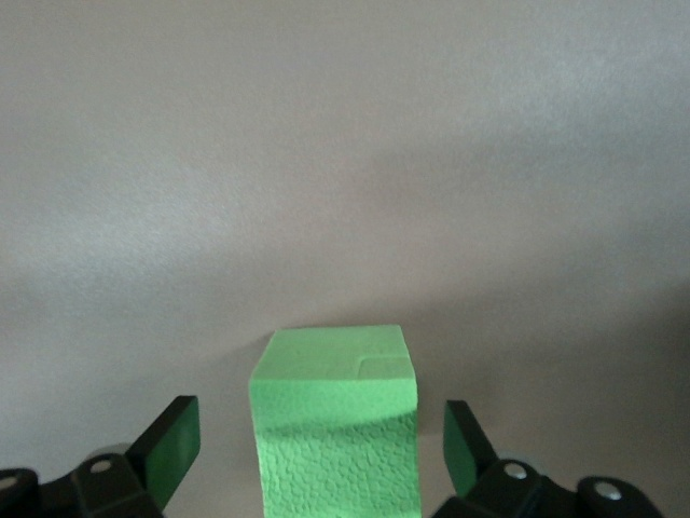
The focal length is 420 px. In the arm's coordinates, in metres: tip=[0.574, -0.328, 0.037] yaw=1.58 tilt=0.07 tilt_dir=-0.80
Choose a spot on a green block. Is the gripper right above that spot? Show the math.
Green block: at (335, 414)
Spot straight below the gripper: (322, 421)
Gap right in the picture: about 0.007 m
Gap up in the picture: about 0.011 m
Picture right, in the arm's axes = (cos(yaw), sin(yaw)) = (cos(1.58), sin(1.58)) = (-0.009, 1.000)
Picture up, in the arm's axes = (-sin(yaw), cos(yaw)) = (-1.000, -0.009)
Move = gap right * picture right + gap up * picture up = 0.007 * (-0.009, 1.000) + 0.011 * (-1.000, -0.009) = (-0.011, 0.007) m
Goal = tip + move = (0.574, -0.328) + (-0.011, 0.007) = (0.563, -0.321) m
Length of the move = sqrt((-0.011)^2 + 0.007^2) = 0.013 m
Lined up (within 0.02 m)? 0.013 < 0.02, so yes
